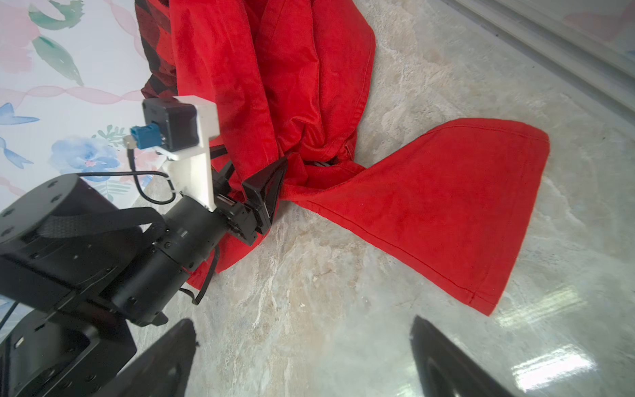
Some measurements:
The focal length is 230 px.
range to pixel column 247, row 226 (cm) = 23.5
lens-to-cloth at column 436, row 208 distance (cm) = 26.3
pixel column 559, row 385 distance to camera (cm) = 20.5
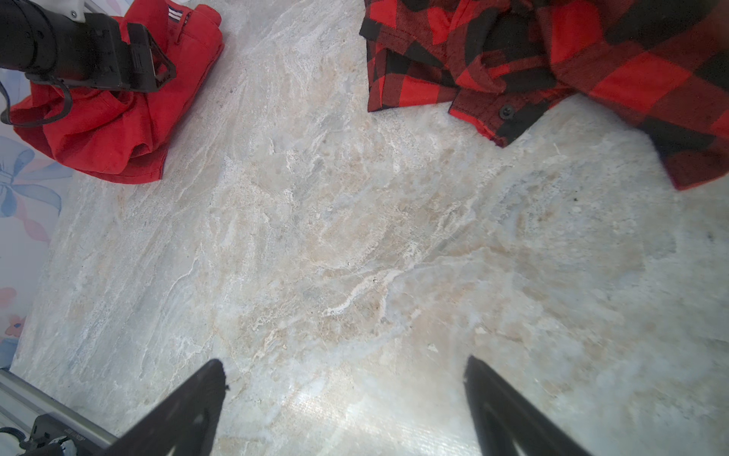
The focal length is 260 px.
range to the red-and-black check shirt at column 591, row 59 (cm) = 18.9
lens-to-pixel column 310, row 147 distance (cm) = 32.3
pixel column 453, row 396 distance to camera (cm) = 21.4
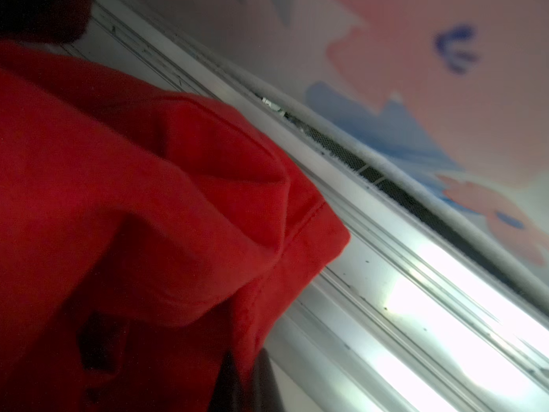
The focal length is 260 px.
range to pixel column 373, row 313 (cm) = 12.2
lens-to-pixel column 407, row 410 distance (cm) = 10.7
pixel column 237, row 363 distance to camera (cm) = 8.2
